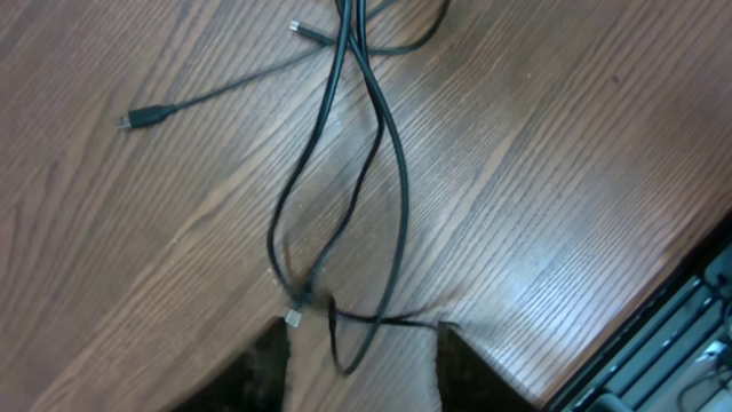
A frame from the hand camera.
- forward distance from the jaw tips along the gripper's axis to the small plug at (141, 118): 0.248 metres.
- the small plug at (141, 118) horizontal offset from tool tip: Left by 0.195 metres.
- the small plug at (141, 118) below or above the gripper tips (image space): Above.
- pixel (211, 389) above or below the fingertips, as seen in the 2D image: Below.
